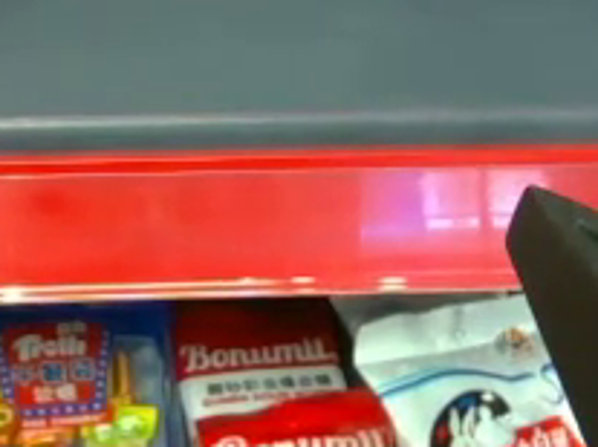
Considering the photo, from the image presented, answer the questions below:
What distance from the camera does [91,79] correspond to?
0.862 ft

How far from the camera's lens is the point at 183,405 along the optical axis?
647mm

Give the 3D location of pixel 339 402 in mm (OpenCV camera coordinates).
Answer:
(24, 124, 663)

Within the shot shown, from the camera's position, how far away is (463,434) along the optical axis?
2.147 ft

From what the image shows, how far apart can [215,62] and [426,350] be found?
0.45 metres

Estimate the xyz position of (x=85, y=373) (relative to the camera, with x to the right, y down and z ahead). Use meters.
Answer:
(-0.152, 0.107, 0.651)

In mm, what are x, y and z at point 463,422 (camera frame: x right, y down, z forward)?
(104, 133, 659)

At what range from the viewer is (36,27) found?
279 mm

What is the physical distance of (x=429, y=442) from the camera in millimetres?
646

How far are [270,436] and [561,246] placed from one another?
1.745 feet

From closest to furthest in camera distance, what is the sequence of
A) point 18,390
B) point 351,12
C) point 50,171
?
point 50,171
point 351,12
point 18,390

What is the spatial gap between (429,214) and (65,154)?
101 millimetres

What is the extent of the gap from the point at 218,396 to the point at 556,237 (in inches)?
21.61

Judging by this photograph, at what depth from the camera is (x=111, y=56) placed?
0.895ft

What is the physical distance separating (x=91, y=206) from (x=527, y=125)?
0.12 meters

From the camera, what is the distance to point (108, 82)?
0.26 meters

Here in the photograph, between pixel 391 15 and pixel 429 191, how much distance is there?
6.9cm

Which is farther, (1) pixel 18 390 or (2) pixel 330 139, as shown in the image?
(1) pixel 18 390

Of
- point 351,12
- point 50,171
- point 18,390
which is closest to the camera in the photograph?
point 50,171

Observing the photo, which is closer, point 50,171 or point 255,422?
point 50,171

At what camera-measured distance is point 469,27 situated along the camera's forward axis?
30.9 centimetres

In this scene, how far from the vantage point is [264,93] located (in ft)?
0.88
